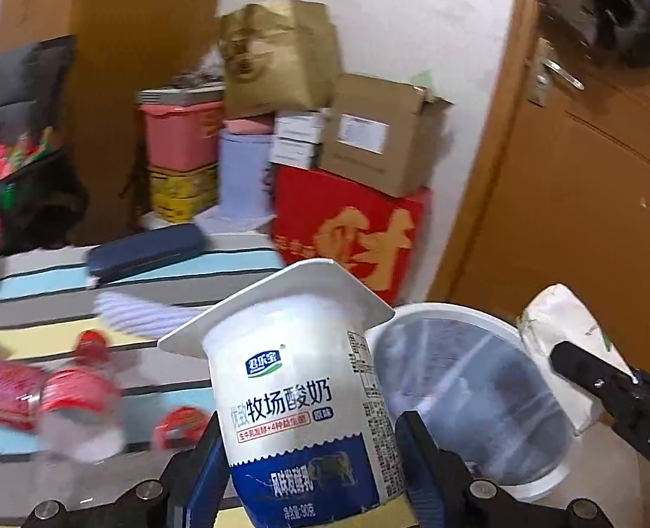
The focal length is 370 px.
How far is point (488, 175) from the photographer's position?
85.8cm

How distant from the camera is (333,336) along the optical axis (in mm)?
93

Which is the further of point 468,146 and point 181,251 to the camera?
point 468,146

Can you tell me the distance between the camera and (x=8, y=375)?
16.7 centimetres

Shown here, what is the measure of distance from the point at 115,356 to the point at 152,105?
0.883 metres

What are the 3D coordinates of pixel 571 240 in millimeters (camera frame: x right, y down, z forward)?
(648, -88, 806)

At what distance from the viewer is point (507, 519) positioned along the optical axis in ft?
0.178

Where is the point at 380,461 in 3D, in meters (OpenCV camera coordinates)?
(0.014, 0.048, 0.080)

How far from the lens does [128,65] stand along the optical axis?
0.826m

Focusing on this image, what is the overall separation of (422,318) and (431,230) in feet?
2.227

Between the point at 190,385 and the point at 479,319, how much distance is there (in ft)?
1.043

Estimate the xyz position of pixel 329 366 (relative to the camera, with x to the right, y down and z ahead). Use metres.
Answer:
(0.001, 0.025, 0.088)

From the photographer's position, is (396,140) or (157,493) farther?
(396,140)

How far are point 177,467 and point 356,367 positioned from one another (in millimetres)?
54

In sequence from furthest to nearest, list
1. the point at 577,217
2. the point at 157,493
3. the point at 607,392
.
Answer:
the point at 577,217 → the point at 607,392 → the point at 157,493

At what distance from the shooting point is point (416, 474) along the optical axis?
0.081 meters

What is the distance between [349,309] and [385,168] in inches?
30.24

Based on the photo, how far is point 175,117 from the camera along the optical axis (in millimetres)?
887

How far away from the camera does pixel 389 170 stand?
81.7 cm

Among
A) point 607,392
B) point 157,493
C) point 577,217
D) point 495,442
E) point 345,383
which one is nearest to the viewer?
point 157,493

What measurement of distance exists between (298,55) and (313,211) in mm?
414

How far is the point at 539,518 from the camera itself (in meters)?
0.057

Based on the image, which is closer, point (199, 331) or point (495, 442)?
point (199, 331)
